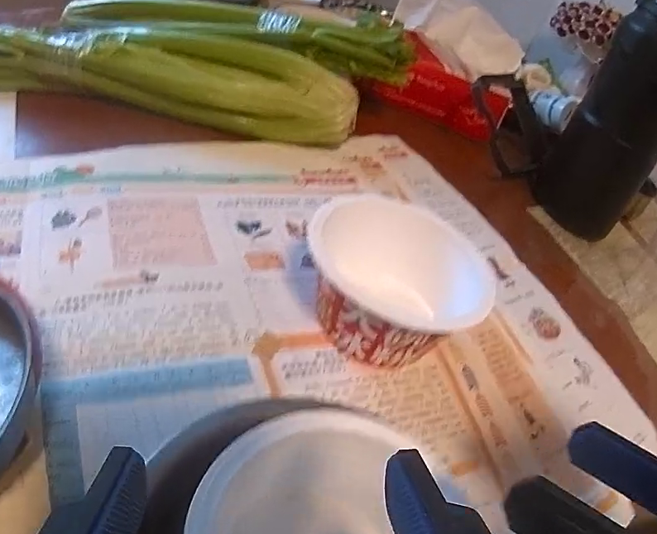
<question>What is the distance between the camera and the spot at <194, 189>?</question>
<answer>34.9 centimetres.</answer>
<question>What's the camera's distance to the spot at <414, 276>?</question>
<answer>32.6 centimetres.</answer>
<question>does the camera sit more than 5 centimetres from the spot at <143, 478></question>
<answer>Yes.</answer>
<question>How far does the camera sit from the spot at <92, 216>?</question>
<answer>29.9 centimetres.</answer>
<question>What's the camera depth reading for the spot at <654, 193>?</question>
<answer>55.1 centimetres.</answer>
